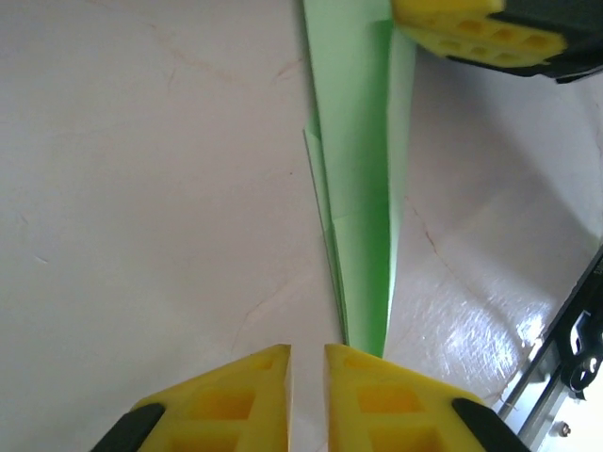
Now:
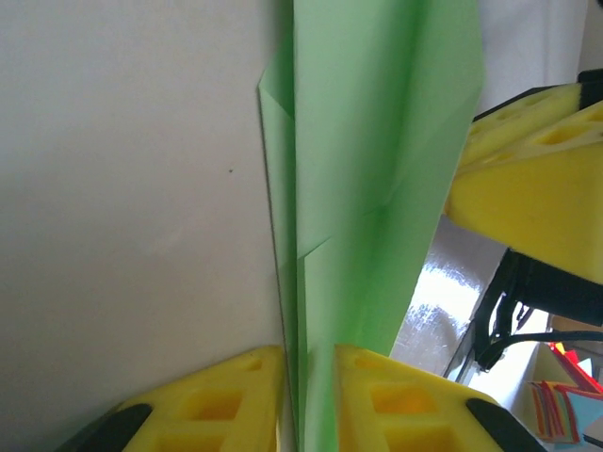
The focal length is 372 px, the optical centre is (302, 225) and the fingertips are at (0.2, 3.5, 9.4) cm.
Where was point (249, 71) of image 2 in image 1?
[298, 121]
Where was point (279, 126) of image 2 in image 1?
[316, 147]
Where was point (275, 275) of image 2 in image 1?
[323, 239]
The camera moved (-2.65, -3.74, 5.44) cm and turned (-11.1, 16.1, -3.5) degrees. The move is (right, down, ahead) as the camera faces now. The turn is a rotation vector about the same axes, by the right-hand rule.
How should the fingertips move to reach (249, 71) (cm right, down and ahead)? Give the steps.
In image 1: (298, 121)
Lens distortion: small
Without the rotation = (298, 121) rotated by (11.1, -16.1, 3.5) degrees = (195, 27)
Parallax in x = 195 − 249 = -54 px
Pixels from centre = 195 − 302 = -107 px
Depth = (focal length × move right − pixels from centre × move ahead) / parallax = (372 × (-2.65) − (-107) × 5.44) / (-54) = (-985.8 − (-582.08)) / (-54) = -403.72 / (-54) = 7.5 cm
Right of the camera = (x − centre x) × depth / focal length = (249 − 302) × 7.5 / 372 = -1.1 cm
Down from the camera = (y − centre y) × depth / focal length = (71 − 225) × 7.5 / 372 = -3.1 cm
Offset = (right, down, depth) − fingertips = (-1.1, -3.1, 7.5) − (0.2, 3.5, 9.4) = (-1.3, -6.6, -1.9) cm
If I closed now, would that point be between the fingertips? no
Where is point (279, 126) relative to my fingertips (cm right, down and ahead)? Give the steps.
In image 1: (316, 147)
Lens distortion: small
Without the rotation = (316, 147) rotated by (11.1, -16.1, 3.5) degrees = (214, 61)
Parallax in x = 214 − 279 = -65 px
Pixels from centre = 214 − 302 = -88 px
Depth = (focal length × move right − pixels from centre × move ahead) / parallax = (372 × (-2.65) − (-88) × 5.44) / (-65) = (-985.8 − (-478.72)) / (-65) = -507.08 / (-65) = 7.8 cm
Right of the camera = (x − centre x) × depth / focal length = (279 − 302) × 7.8 / 372 = -0.5 cm
Down from the camera = (y − centre y) × depth / focal length = (126 − 225) × 7.8 / 372 = -2.1 cm
Offset = (right, down, depth) − fingertips = (-0.5, -2.1, 7.8) − (0.2, 3.5, 9.4) = (-0.7, -5.6, -1.6) cm
If I closed now, would that point be between the fingertips? no
